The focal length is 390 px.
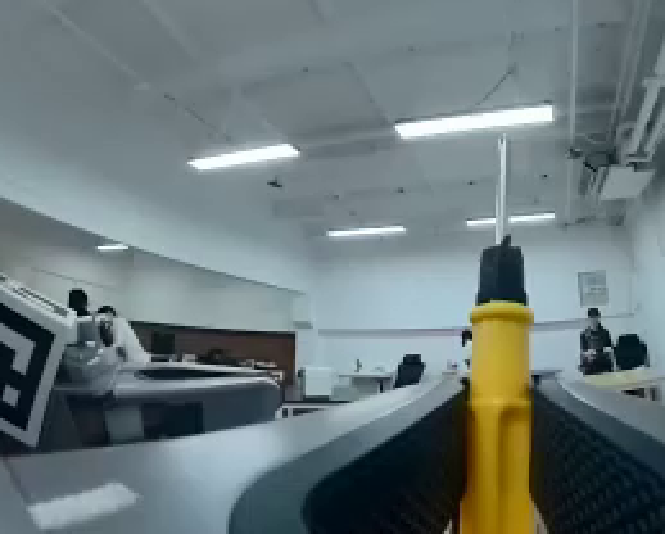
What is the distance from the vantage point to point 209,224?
17.959 ft

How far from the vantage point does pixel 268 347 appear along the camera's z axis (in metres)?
6.66

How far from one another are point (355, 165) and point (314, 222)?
1718 mm

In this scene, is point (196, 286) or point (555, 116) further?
point (196, 286)

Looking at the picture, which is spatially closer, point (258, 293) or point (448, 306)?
point (448, 306)

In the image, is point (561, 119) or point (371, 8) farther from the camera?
point (561, 119)

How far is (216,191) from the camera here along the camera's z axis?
18.180 ft

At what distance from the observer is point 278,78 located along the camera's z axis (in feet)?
11.07

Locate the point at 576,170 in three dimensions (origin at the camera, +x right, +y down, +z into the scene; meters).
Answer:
(2.477, -0.980, 3.416)

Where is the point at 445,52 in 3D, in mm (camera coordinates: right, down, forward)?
(766, -1660, 2670)

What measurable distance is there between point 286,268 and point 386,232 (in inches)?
64.20

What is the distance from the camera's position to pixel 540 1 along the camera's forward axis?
6.630 ft

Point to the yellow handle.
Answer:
(501, 476)

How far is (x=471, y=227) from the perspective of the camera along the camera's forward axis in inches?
206.61

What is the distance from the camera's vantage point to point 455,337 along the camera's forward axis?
17.425 feet

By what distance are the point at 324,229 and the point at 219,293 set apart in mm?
1981

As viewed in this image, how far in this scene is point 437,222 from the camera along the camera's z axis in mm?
5445

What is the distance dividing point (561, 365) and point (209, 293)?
5.33m
